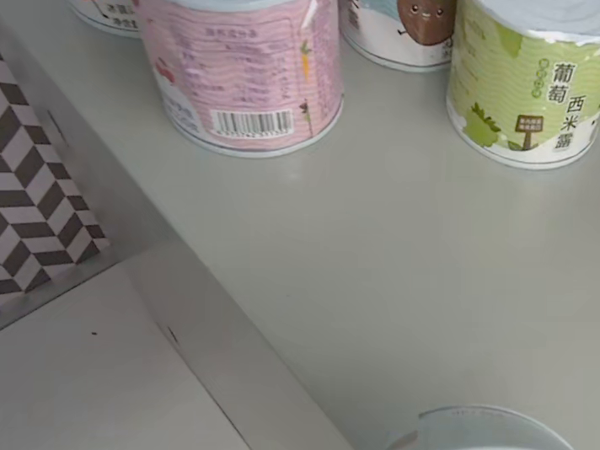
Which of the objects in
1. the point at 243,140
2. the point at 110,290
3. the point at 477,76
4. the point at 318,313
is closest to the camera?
the point at 318,313

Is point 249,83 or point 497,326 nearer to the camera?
point 497,326

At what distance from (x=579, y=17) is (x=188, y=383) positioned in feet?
1.560

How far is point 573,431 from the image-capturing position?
6.62 inches

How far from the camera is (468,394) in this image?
181mm

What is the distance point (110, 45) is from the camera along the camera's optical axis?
0.970ft

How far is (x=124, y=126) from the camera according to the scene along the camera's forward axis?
0.266 meters

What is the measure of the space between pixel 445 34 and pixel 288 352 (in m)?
0.162

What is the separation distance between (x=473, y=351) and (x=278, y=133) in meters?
0.115

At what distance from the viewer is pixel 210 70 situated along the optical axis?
0.227m

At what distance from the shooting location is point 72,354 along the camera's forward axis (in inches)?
23.86

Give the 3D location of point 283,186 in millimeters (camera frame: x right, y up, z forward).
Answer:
(-3, 13, 242)

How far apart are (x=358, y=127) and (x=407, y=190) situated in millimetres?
39

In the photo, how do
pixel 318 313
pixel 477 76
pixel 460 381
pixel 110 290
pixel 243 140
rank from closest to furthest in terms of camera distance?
1. pixel 460 381
2. pixel 318 313
3. pixel 477 76
4. pixel 243 140
5. pixel 110 290

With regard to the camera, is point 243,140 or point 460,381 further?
point 243,140

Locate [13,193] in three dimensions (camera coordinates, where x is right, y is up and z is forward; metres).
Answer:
(-0.240, 0.020, 0.607)

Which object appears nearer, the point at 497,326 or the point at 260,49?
the point at 497,326

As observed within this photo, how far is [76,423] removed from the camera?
56.3 centimetres

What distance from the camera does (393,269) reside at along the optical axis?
8.42 inches

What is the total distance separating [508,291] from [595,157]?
0.090 metres

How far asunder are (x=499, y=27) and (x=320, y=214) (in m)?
0.096

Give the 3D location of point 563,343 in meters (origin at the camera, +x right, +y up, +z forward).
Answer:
(0.096, -0.041, 0.188)

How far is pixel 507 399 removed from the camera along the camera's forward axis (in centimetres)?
17.8
